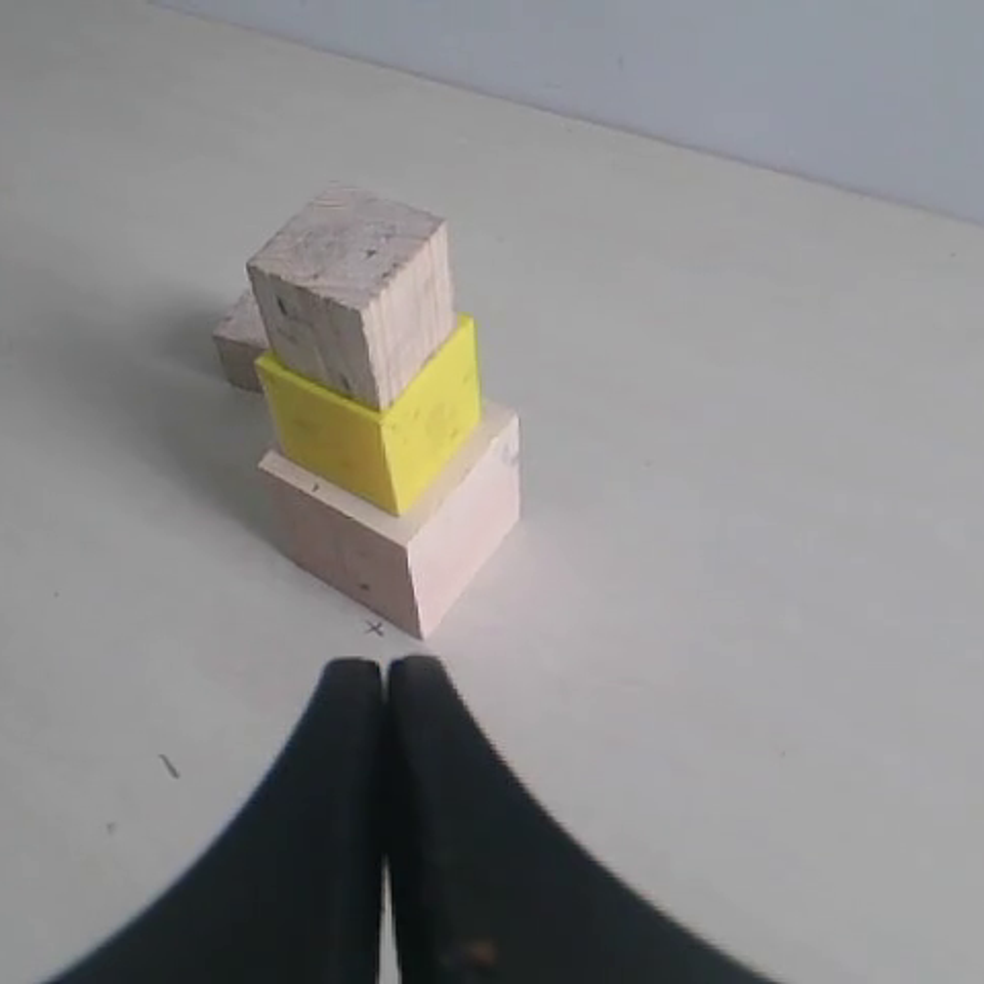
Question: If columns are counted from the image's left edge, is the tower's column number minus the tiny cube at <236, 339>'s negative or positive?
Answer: positive

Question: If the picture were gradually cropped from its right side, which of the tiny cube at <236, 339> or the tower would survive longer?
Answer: the tiny cube

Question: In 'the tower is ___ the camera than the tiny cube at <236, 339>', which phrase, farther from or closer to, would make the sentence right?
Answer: closer to

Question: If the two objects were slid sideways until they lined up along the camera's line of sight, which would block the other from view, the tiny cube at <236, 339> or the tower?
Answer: the tower

